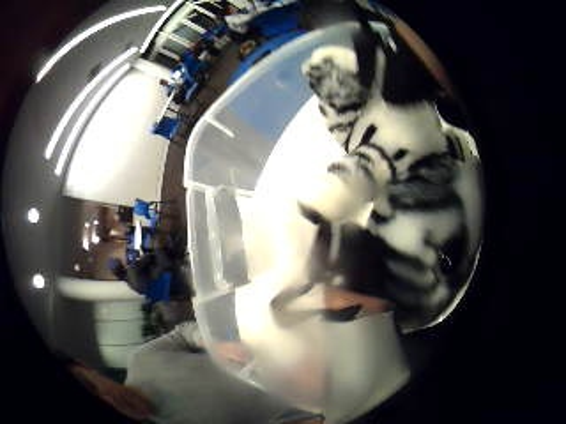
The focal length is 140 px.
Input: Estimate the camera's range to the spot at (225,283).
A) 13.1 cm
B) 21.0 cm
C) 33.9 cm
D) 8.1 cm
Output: A)
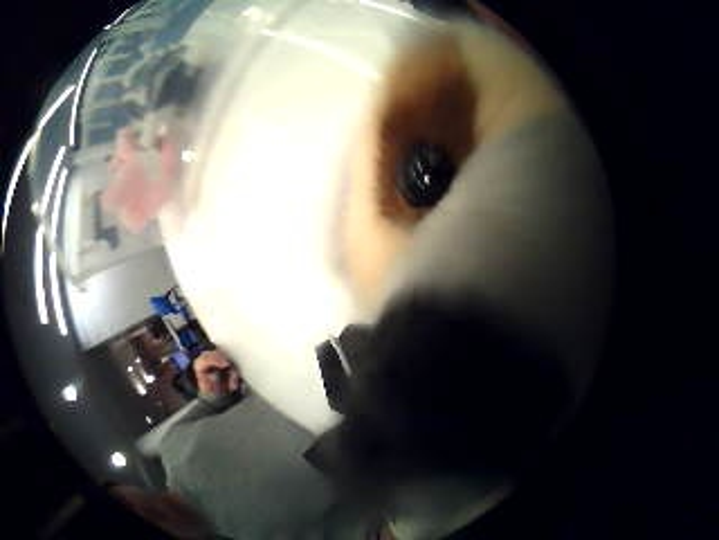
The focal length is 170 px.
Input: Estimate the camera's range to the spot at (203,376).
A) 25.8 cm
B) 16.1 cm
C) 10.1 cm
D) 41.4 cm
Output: A)
